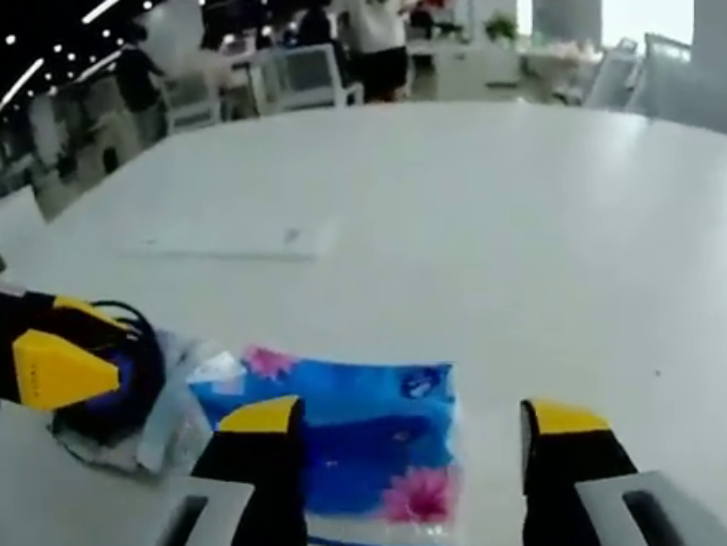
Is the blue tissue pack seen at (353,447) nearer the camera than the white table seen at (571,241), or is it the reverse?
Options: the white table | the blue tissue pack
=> the blue tissue pack
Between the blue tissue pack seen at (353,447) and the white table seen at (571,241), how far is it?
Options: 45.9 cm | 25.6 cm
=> 25.6 cm
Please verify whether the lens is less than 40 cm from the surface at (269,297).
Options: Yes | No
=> Yes
